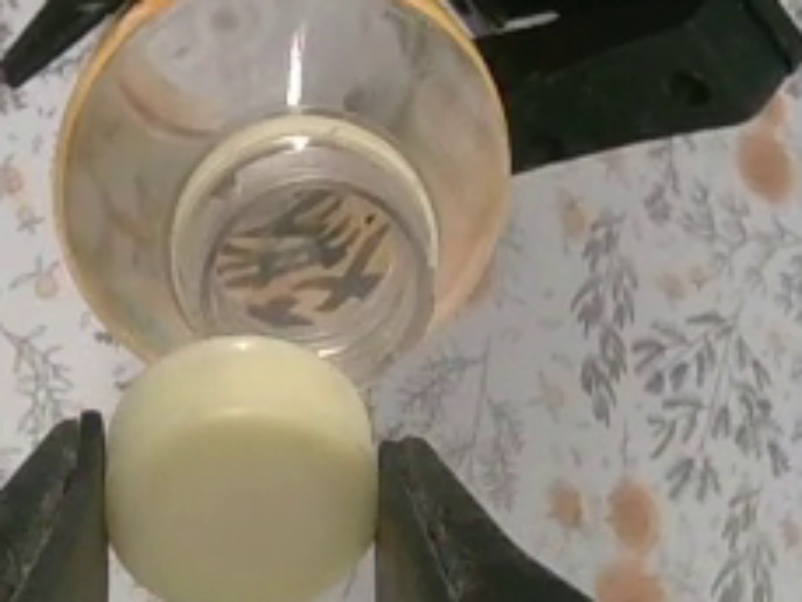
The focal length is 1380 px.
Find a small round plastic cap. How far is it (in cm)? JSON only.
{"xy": [239, 495], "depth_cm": 12.3}
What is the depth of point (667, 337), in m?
0.66
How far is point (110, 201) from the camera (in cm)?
20.8
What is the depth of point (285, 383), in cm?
14.2
